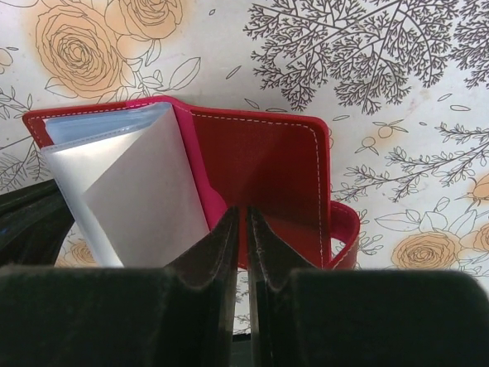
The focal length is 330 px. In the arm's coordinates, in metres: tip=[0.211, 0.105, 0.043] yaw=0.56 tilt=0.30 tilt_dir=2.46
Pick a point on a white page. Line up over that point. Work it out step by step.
White page: pixel (144, 203)
Where the gripper would land: (243, 204)
Offset right in the image: about -0.040 m
Offset up in the image: about 0.011 m
Image right, in the arm's axes = (cos(yaw), sin(yaw)) = (cos(0.56), sin(0.56)) = (0.847, 0.531)
Image up, in the arm's axes = (-sin(yaw), cos(yaw)) = (-0.531, 0.847)
Move = offset right * image right + offset up * image up = -0.040 * (0.847, 0.531) + 0.011 * (-0.531, 0.847) = (-0.040, -0.012) m
New position = tip + move = (0.211, 0.105) + (-0.040, -0.012) = (0.171, 0.093) m
Distance to move = sqrt((-0.040)^2 + (-0.012)^2) = 0.042 m
Lined up to begin with (within 0.02 m)? 0.042 >= 0.02, so no
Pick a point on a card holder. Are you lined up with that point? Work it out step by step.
Card holder: pixel (264, 161)
Where the gripper would land: (243, 204)
Offset right in the image: about 0.009 m
Offset up in the image: about 0.027 m
Image right, in the arm's axes = (cos(yaw), sin(yaw)) = (cos(0.56), sin(0.56)) = (0.847, 0.531)
Image up, in the arm's axes = (-sin(yaw), cos(yaw)) = (-0.531, 0.847)
Move = offset right * image right + offset up * image up = 0.009 * (0.847, 0.531) + 0.027 * (-0.531, 0.847) = (-0.007, 0.028) m
New position = tip + move = (0.211, 0.105) + (-0.007, 0.028) = (0.204, 0.133) m
Distance to move = sqrt((-0.007)^2 + 0.028^2) = 0.029 m
Lined up (within 0.02 m)? 0.029 >= 0.02, so no
